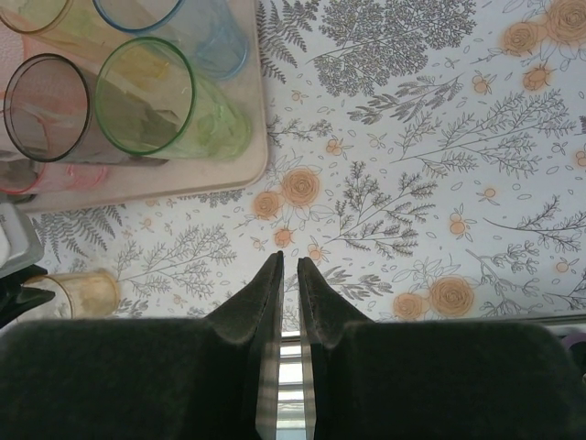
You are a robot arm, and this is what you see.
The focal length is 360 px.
Q: Which side edge of the image, left or right, would the floral cloth located at (426, 171) reach if pushed sideways along the longest route out?
A: Left.
Q: Would rotating the camera to the left push the floral cloth located at (426, 171) further from the centre of view?
A: Yes.
